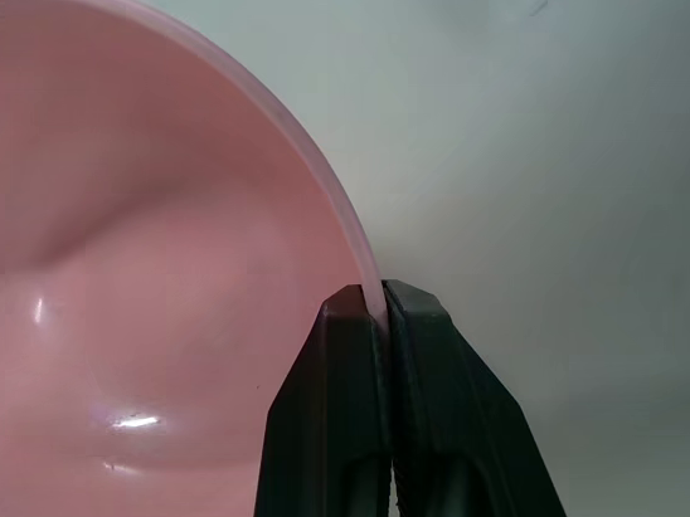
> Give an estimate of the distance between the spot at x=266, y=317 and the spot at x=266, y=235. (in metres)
0.022 m.
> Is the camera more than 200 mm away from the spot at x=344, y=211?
No.
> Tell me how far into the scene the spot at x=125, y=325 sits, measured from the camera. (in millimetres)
139 mm.
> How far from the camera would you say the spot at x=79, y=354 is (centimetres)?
14.2 cm.
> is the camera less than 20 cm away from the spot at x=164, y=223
Yes.
